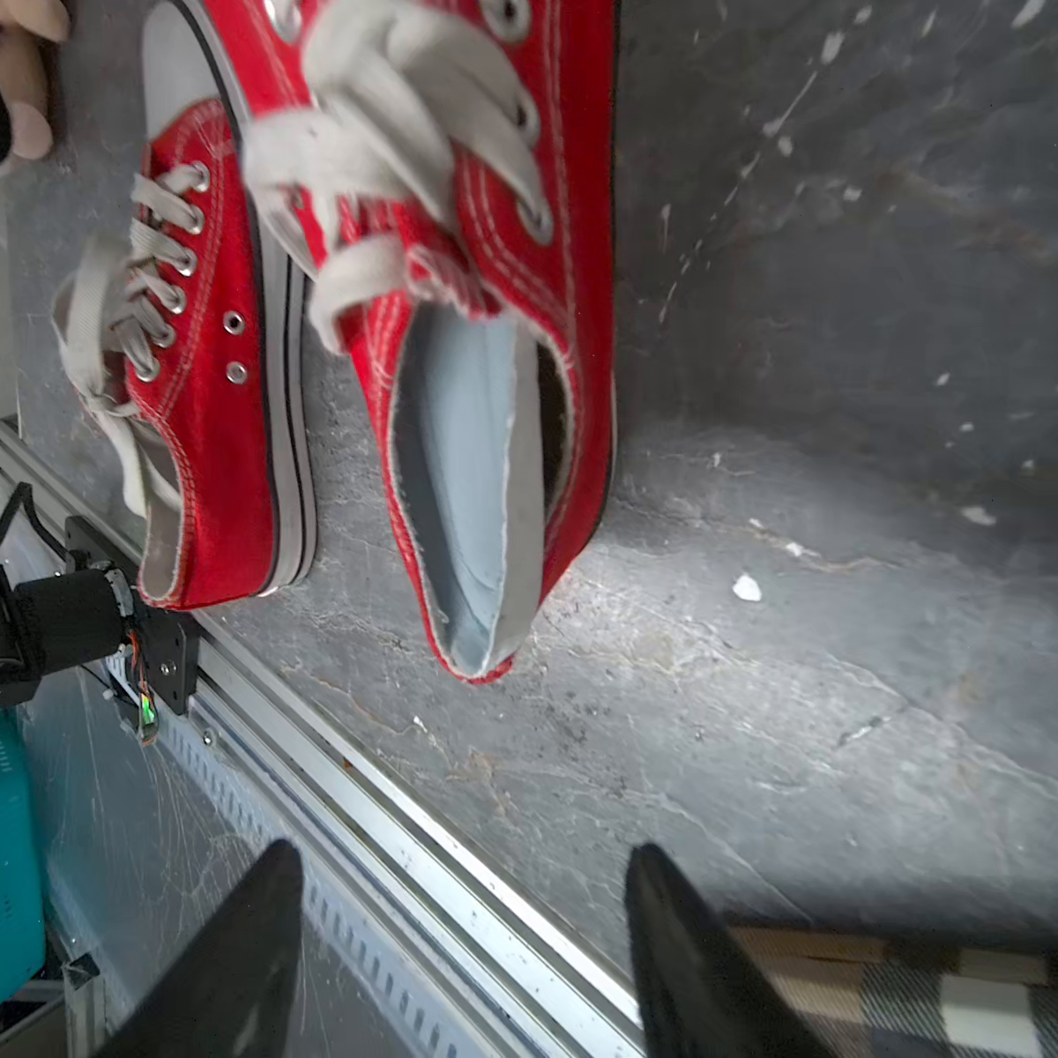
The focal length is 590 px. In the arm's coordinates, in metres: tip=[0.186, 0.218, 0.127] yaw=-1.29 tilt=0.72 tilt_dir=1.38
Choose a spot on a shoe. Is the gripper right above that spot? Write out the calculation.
Shoe: at (175, 314)
Going straight down, the gripper lands at: (710, 651)
Offset right in the picture ≈ -0.207 m
Offset up in the picture ≈ 0.106 m
Picture right, in the arm's axes = (cos(yaw), sin(yaw)) = (cos(-1.29), sin(-1.29)) = (0.277, -0.961)
Picture up, in the arm's axes = (-sin(yaw), cos(yaw)) = (0.961, 0.277)
Move = offset right × picture right + offset up × picture up = -0.207 × (0.277, -0.961) + 0.106 × (0.961, 0.277) = (0.045, 0.228) m
New position = tip + move = (0.186, 0.218) + (0.045, 0.228) = (0.231, 0.446) m
Length of the move = √(0.045² + 0.228²) = 0.232 m
Lined up (within 0.02 m)? 0.232 ≥ 0.02, so no
